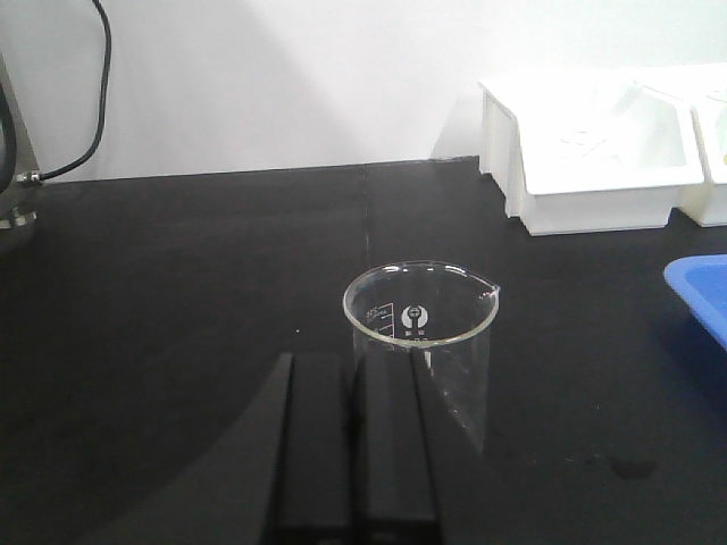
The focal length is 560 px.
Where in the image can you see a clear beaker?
(423, 342)

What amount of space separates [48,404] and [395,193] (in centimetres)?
42.9

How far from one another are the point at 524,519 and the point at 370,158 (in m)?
0.741

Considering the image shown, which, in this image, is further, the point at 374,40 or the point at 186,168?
the point at 186,168

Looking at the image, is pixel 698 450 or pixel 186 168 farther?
pixel 186 168

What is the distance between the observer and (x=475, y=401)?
29.8cm

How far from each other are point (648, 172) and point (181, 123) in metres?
0.573

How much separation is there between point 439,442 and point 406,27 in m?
0.707

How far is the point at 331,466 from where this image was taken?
8.1 centimetres

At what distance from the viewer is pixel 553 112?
2.289 ft

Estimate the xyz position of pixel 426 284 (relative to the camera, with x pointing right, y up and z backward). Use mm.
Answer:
(38, -20, -312)

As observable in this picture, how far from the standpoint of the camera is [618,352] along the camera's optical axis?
1.277 ft

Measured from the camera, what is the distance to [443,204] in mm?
638

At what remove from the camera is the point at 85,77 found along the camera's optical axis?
0.738 m

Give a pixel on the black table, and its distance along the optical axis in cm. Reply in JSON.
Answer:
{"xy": [172, 296], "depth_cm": 49.4}

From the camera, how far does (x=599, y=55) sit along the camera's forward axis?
0.732 metres

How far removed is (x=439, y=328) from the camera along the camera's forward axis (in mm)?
313

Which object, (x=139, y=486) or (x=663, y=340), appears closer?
(x=139, y=486)

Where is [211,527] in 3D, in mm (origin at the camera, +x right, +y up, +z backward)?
(-16, -30, -61)
